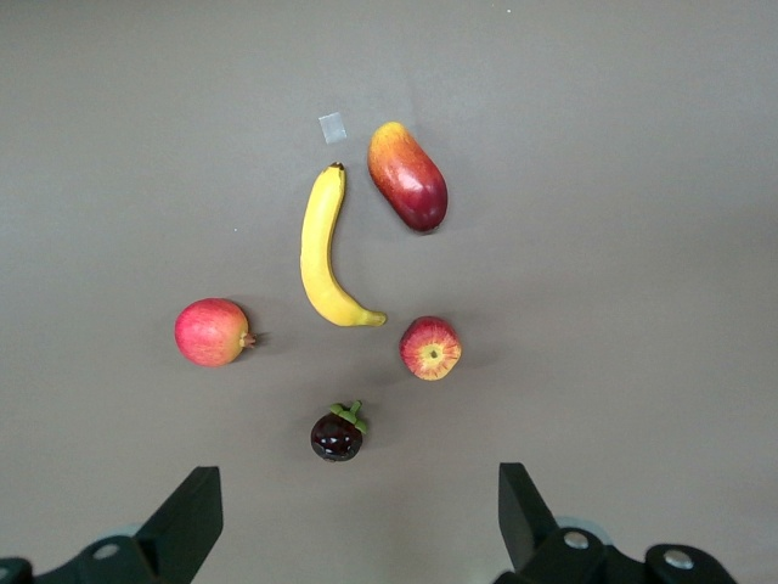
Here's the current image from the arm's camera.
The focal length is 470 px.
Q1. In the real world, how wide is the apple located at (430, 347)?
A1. 6.5 centimeters, roughly.

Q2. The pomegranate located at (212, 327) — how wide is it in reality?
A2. Roughly 7.7 centimeters.

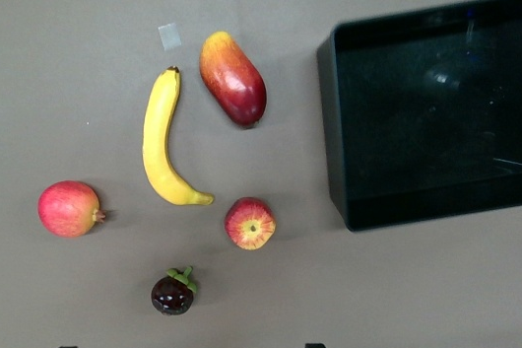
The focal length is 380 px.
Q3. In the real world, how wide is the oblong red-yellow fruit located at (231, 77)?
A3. 6.1 centimeters, roughly.

